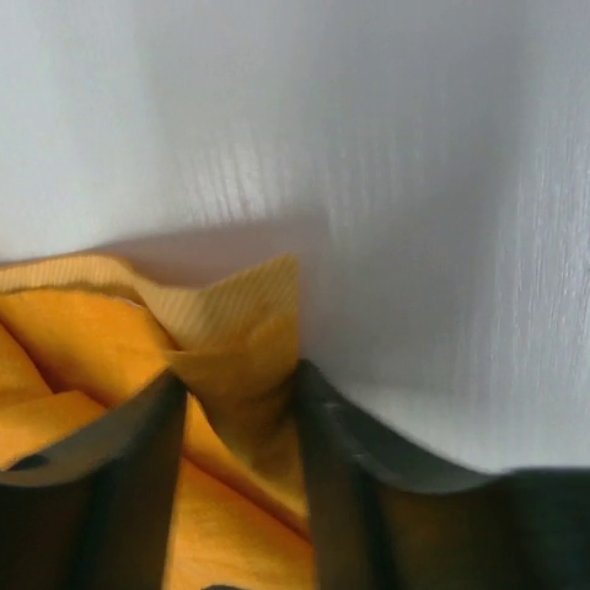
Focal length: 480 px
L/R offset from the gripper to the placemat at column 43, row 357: 0.087 meters left
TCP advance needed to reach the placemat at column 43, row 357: 0.035 meters
